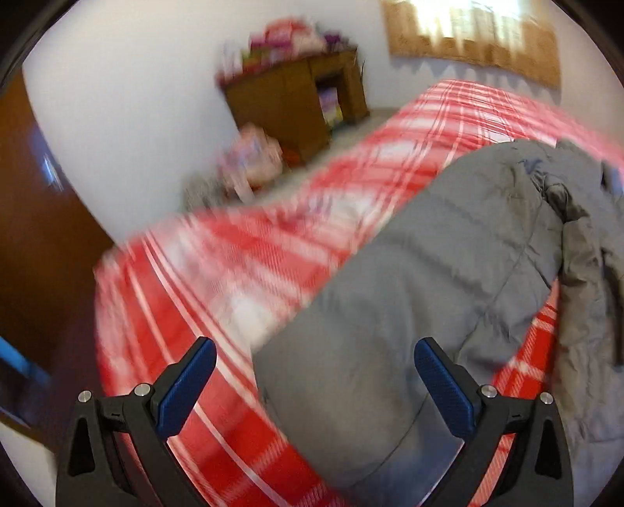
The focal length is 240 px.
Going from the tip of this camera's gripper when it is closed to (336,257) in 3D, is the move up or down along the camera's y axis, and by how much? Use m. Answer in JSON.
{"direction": "up", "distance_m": 0.045}

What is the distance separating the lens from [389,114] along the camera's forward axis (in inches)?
69.11

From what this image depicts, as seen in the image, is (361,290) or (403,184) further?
(403,184)

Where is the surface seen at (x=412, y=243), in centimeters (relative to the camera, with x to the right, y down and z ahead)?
(7.3, -2.1, 16.9)

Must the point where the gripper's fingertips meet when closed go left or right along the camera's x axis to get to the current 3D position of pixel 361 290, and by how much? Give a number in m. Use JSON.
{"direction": "right", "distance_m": 0.029}

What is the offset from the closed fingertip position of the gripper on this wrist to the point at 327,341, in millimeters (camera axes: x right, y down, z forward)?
(8, 5, 3)

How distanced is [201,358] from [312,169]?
4.965ft

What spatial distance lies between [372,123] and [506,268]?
2066mm

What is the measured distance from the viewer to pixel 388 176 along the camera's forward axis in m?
0.26

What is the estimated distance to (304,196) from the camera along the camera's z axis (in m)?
0.28

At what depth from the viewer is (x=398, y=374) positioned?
0.12 metres

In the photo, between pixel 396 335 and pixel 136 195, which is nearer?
pixel 396 335

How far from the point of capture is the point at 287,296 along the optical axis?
183mm

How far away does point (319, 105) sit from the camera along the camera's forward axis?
1.29 m

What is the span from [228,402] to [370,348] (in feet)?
0.34

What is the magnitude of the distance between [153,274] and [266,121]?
139.5 centimetres

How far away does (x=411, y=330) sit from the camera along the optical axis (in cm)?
12.9

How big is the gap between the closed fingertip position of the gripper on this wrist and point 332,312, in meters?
0.02

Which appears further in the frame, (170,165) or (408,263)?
(170,165)

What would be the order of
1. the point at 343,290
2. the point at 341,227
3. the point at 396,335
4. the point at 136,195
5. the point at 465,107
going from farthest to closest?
1. the point at 136,195
2. the point at 465,107
3. the point at 341,227
4. the point at 343,290
5. the point at 396,335

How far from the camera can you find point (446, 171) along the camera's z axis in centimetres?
20.8

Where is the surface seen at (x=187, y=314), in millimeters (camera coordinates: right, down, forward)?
(-118, 41, 201)

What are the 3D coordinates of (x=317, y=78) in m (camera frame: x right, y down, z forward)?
(0.022, -1.229, 1.183)

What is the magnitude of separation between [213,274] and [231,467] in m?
0.17

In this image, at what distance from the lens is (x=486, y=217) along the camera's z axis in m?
0.16

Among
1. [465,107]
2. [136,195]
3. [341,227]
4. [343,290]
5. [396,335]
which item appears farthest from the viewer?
[136,195]

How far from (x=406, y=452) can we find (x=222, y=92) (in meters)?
1.82
